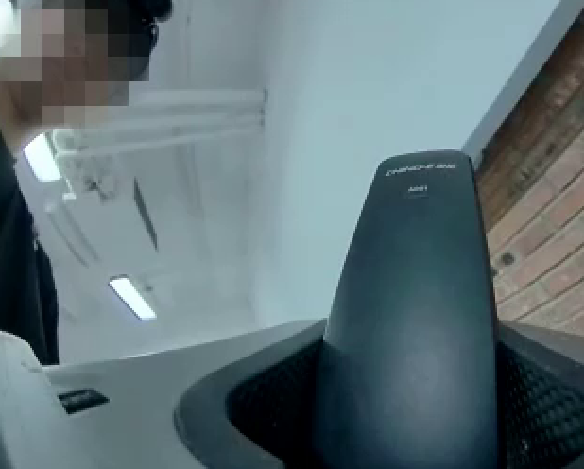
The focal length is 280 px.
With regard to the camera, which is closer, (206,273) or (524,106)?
(524,106)

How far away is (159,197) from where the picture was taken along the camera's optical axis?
2.779 metres

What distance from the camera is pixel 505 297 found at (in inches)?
23.98

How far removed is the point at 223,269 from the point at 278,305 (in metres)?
1.679

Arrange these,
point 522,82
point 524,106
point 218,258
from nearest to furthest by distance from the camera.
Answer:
point 522,82
point 524,106
point 218,258

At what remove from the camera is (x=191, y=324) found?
5382 millimetres

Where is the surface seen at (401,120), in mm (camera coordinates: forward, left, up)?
(636, -258, 283)

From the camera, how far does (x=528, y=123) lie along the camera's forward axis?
0.423 metres

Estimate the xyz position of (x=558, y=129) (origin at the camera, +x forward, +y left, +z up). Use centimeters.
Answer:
(36.3, -50.2, 19.2)

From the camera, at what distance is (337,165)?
3.370 feet

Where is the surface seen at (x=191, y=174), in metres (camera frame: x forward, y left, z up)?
(2.664, 0.906, 0.499)

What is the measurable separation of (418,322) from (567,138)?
0.577m

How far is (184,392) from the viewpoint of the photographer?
0.073 m

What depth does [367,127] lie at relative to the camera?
2.591 feet

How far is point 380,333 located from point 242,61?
86.40 inches

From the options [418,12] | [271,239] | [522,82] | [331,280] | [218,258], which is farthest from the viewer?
[218,258]

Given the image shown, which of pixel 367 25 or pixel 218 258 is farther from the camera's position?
pixel 218 258

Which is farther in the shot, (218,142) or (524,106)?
(218,142)

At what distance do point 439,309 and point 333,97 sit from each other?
99.7 centimetres

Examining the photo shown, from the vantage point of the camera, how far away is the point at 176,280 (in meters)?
4.082

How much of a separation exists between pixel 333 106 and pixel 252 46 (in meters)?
1.245

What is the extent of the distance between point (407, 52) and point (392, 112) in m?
0.162

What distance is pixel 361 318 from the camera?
97 mm
